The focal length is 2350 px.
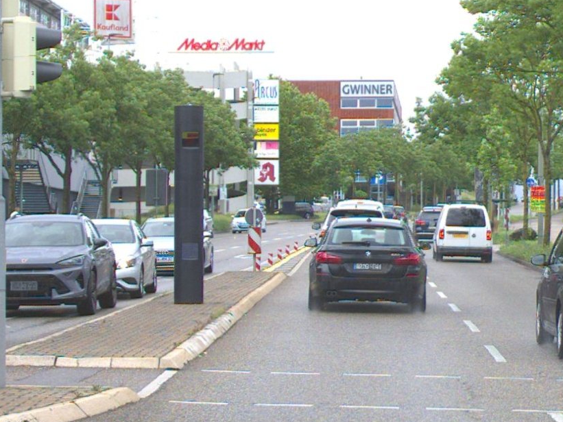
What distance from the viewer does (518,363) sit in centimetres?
2545

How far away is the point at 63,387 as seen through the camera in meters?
18.7

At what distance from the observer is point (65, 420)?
16651 mm

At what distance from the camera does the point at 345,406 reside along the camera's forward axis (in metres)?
19.1

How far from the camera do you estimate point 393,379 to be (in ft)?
72.8

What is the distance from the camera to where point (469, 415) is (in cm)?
1833

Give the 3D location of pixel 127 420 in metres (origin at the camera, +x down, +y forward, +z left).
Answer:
(1.52, 17.28, 1.12)

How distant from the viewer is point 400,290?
35466mm

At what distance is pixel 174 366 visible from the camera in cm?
2319

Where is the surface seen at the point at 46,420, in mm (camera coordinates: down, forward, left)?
(1420, 16049, 1590)

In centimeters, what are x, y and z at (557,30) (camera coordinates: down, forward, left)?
(-414, 5404, -636)

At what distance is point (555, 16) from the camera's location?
53707mm
